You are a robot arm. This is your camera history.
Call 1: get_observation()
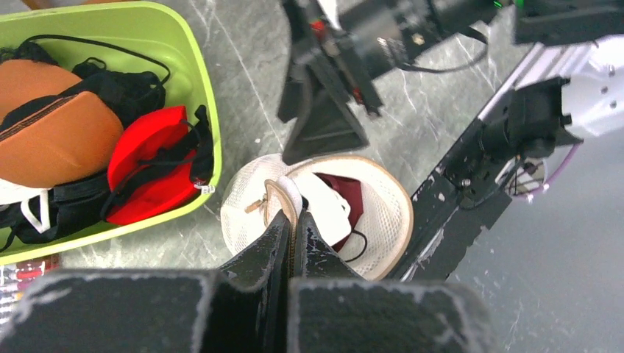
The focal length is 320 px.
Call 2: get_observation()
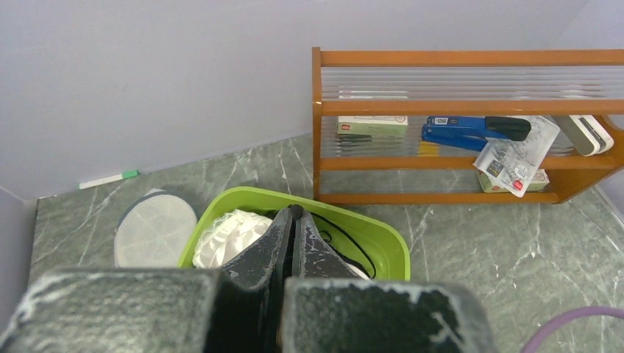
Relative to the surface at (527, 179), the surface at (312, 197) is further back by 171 mm.
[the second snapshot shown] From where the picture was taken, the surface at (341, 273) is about 78 mm away.
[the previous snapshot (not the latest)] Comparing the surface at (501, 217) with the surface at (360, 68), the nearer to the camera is the surface at (360, 68).
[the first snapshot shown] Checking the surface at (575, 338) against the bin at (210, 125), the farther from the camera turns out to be the surface at (575, 338).
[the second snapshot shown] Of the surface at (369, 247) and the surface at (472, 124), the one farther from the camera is the surface at (369, 247).
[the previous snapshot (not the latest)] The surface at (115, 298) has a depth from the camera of 32 mm.
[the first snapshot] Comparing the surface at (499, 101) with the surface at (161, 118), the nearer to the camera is the surface at (161, 118).
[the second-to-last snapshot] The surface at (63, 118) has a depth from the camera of 299 mm.
